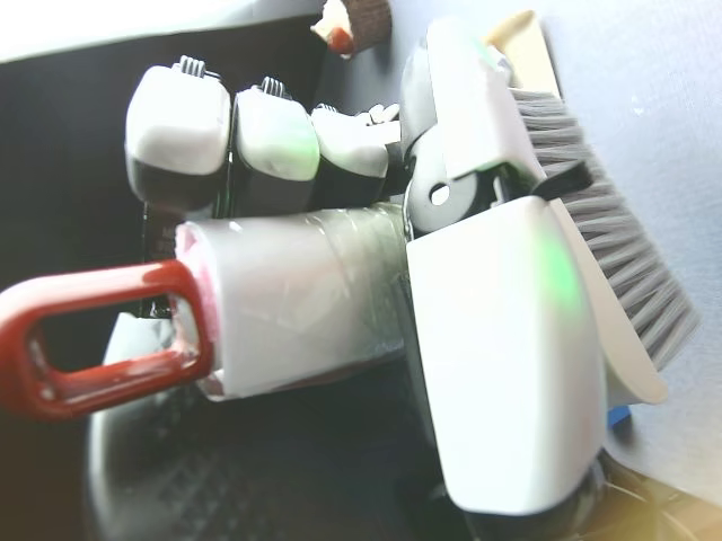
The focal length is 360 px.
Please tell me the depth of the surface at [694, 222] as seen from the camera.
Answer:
8.1 inches.
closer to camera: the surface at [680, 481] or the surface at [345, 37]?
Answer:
The surface at [680, 481].
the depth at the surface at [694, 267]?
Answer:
8.4 inches.
